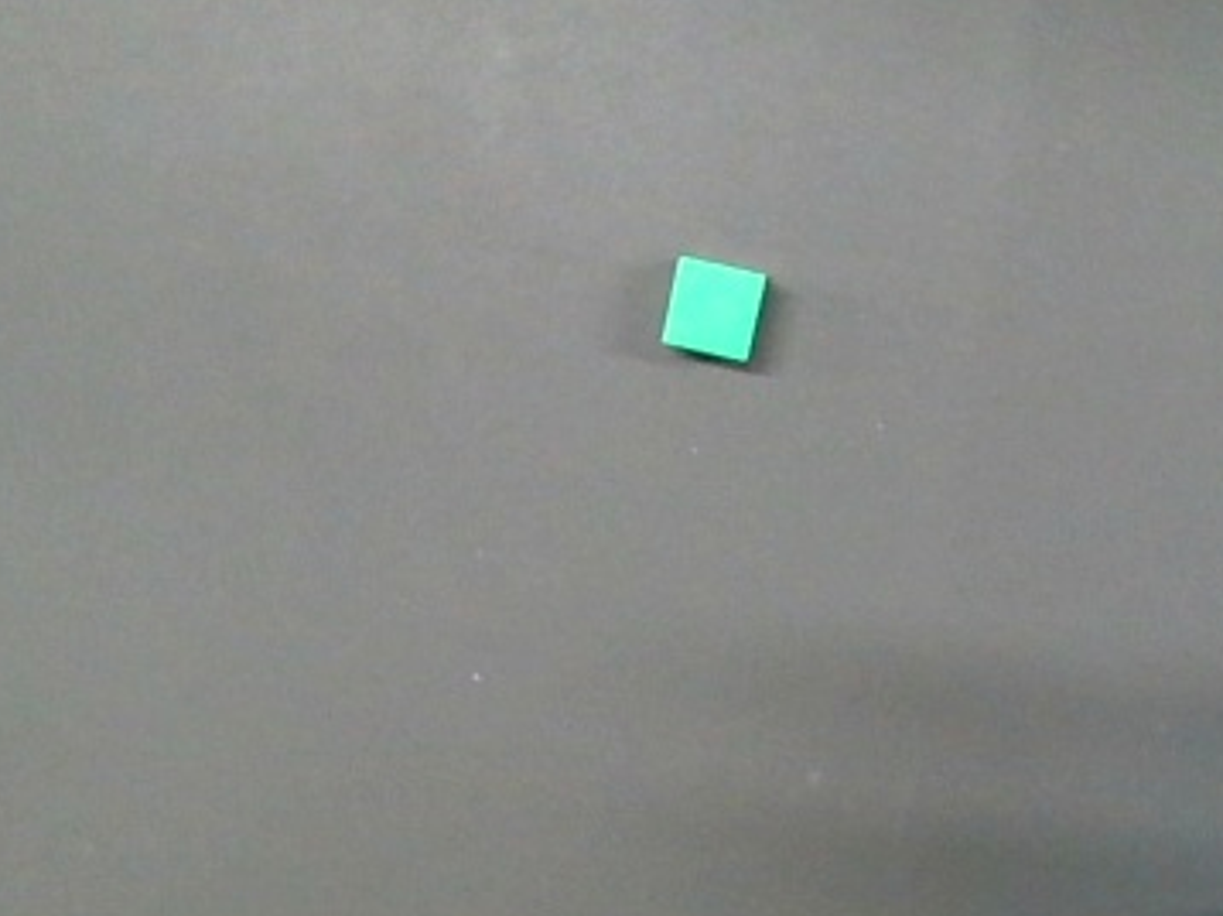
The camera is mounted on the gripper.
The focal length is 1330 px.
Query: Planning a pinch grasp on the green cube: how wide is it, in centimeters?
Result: 3.8 centimeters
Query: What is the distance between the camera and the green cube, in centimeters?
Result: 53.1 centimeters
